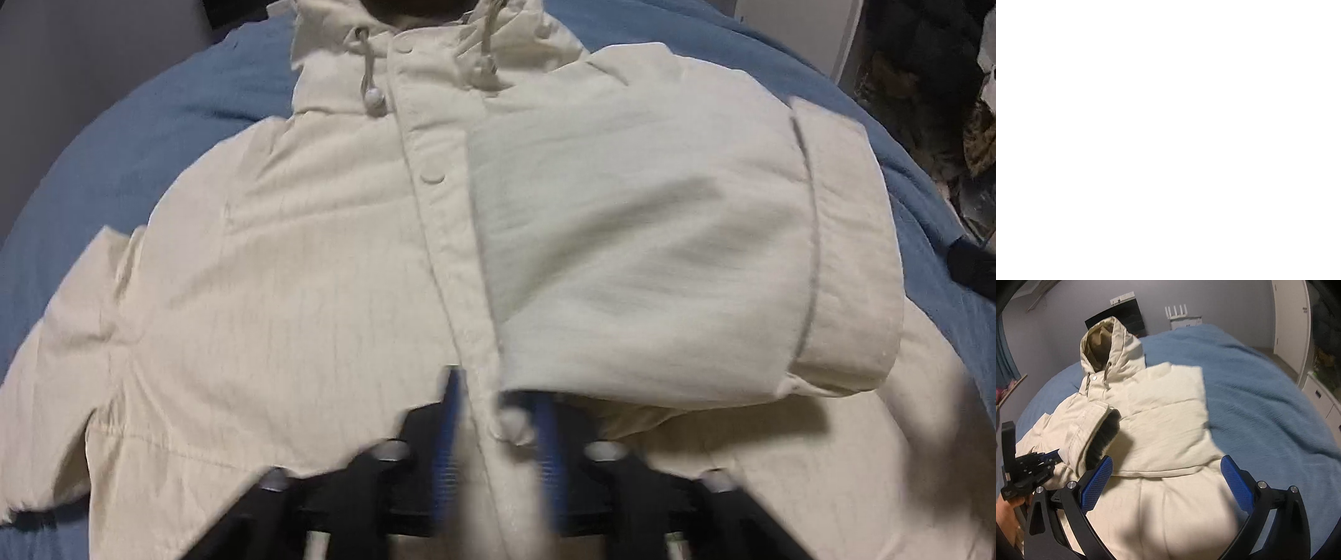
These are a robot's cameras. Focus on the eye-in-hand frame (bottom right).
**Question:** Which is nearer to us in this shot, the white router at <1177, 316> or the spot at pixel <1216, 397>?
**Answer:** spot at pixel <1216, 397>

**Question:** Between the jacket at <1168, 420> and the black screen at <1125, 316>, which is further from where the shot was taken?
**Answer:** black screen

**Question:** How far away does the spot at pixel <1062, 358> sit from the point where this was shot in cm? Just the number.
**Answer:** 146.4

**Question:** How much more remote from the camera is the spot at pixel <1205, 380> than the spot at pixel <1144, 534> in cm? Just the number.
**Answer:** 18.3

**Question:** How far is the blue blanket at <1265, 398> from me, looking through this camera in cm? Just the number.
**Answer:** 22.1

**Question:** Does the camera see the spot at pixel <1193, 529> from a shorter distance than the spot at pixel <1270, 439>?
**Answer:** Yes.

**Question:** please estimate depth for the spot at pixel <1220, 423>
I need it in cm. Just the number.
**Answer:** 22.8

